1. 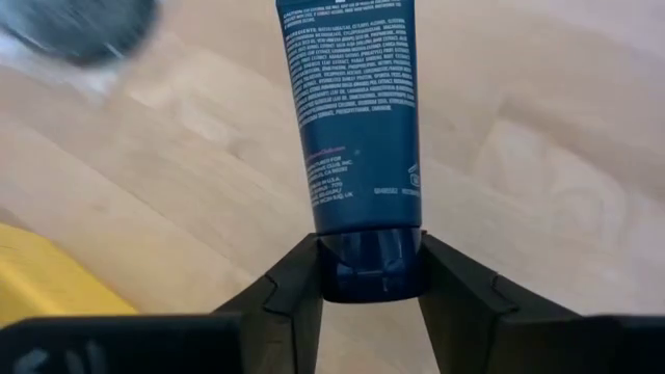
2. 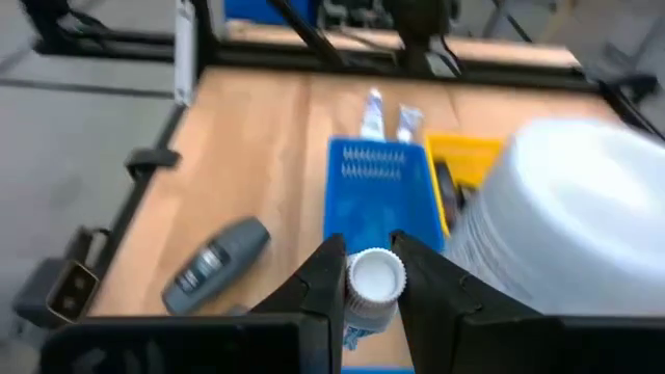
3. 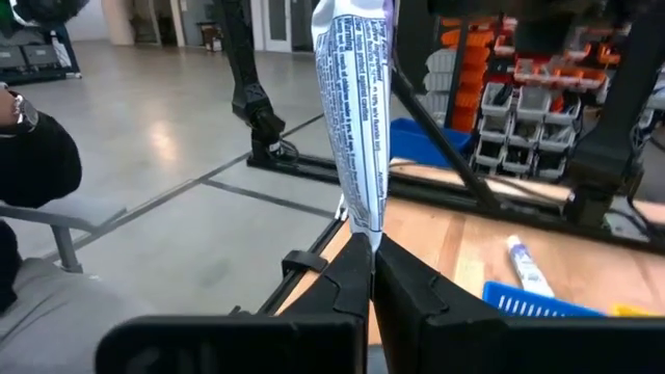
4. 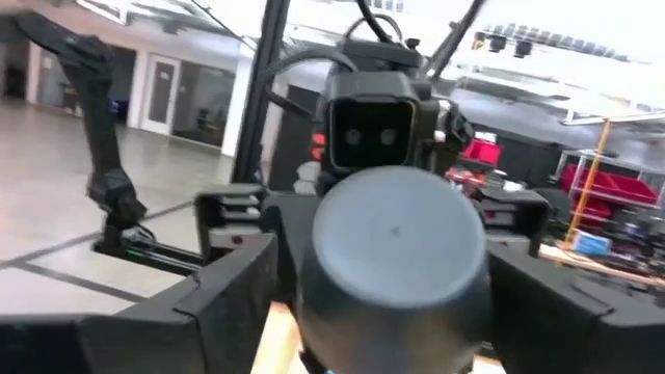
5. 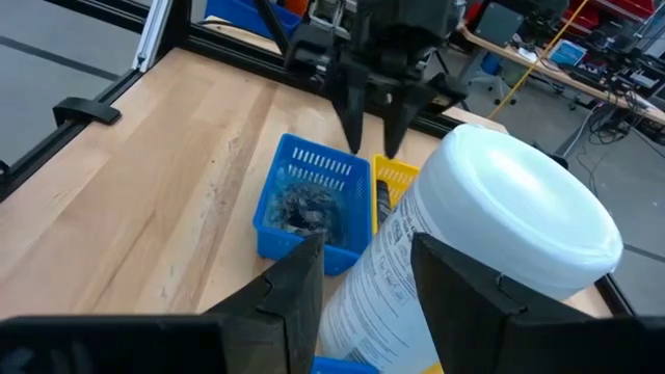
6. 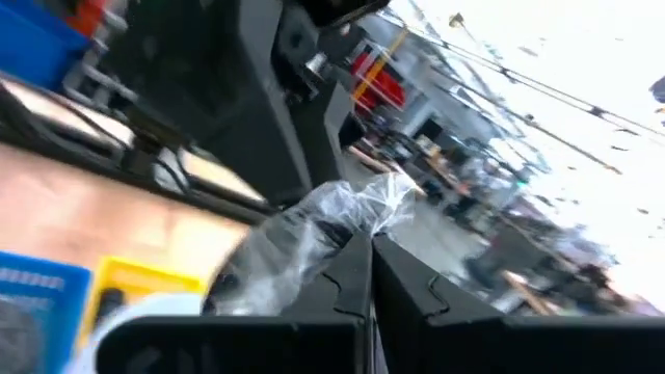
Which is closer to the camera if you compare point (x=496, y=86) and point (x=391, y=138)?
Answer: point (x=391, y=138)
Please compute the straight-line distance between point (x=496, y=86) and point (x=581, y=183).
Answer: 63.5 inches
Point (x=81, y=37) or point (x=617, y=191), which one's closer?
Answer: point (x=81, y=37)
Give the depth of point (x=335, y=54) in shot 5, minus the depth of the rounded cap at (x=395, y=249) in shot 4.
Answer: 9.1 inches
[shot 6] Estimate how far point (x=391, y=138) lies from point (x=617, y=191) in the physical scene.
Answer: 110.6 inches
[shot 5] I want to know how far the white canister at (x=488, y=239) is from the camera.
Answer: 6.0 inches
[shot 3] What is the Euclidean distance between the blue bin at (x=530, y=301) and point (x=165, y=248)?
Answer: 70.1 inches
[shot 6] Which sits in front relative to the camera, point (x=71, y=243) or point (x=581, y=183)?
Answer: point (x=71, y=243)
